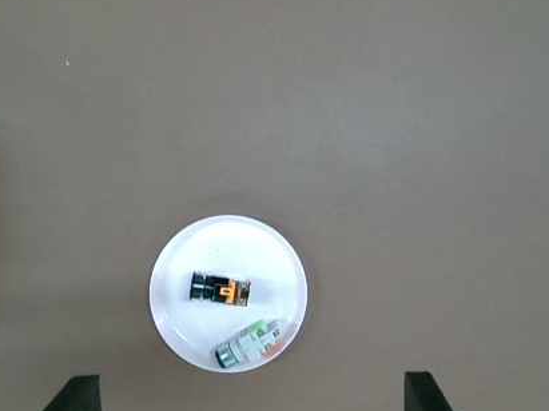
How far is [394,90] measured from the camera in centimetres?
61.7

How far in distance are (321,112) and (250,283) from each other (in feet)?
0.725

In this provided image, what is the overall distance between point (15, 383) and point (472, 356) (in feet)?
1.805

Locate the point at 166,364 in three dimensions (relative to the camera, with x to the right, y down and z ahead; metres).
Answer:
(-0.129, 0.191, 0.624)

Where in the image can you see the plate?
(179, 268)

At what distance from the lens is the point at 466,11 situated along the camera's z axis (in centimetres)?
61.4

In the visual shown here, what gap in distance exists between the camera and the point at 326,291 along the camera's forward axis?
62.2 centimetres

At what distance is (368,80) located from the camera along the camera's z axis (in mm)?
617

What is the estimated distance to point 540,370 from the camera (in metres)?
0.624

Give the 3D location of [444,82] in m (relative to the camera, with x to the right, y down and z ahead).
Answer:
(0.205, -0.149, 0.616)

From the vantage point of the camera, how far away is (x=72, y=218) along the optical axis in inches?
24.42

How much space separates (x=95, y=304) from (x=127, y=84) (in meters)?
0.266

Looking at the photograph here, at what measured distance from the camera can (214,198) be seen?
0.620 meters

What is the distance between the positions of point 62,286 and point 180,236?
0.157 m

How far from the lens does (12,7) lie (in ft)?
2.014
